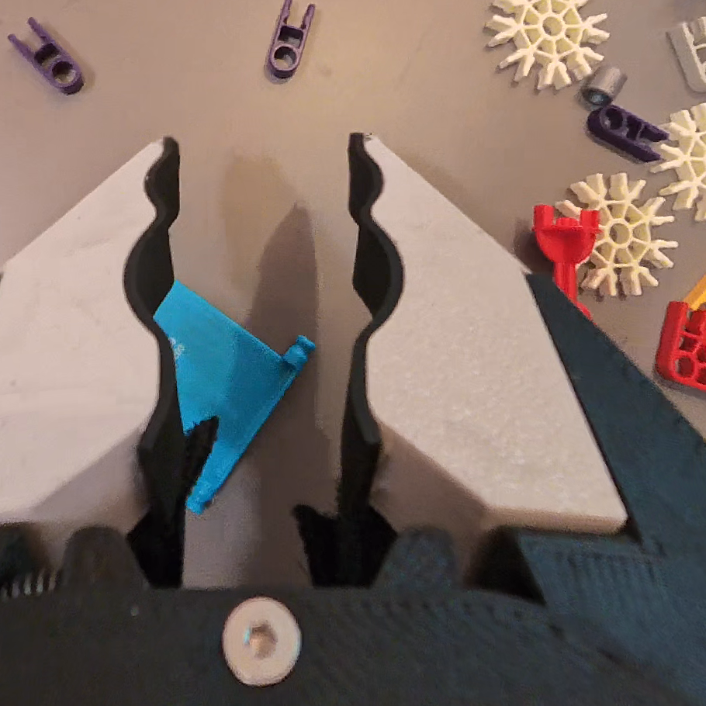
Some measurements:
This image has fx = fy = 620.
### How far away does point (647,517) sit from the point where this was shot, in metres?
0.072 m

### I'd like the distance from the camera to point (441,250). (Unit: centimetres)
9.9 cm

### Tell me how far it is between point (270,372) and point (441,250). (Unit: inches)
3.7 in

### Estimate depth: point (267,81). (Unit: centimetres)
17.5 cm

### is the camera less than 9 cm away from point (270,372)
no

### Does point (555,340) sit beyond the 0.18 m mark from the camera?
no

